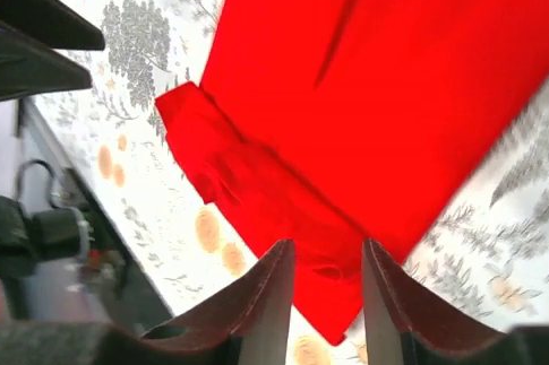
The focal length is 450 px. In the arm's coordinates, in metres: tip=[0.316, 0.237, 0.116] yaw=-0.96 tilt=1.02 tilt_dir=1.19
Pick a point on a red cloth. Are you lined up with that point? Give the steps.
Red cloth: at (384, 43)
Going straight down, the gripper lands at: (462, 218)
Offset right in the image ≈ -0.042 m
Offset up in the image ≈ 0.092 m
Image right, in the arm's axes = (cos(yaw), sin(yaw)) = (cos(-0.96), sin(-0.96)) = (0.574, -0.819)
Image up, in the arm's axes = (-sin(yaw), cos(yaw)) = (0.819, 0.574)
Move = offset right × image right + offset up × image up = -0.042 × (0.574, -0.819) + 0.092 × (0.819, 0.574) = (0.051, 0.087) m
Goal = tip + move = (0.316, 0.237) + (0.051, 0.087) = (0.367, 0.324) m
Distance to move = √(0.051² + 0.087²) = 0.101 m
Lined up (within 0.02 m)? 0.101 ≥ 0.02, so no
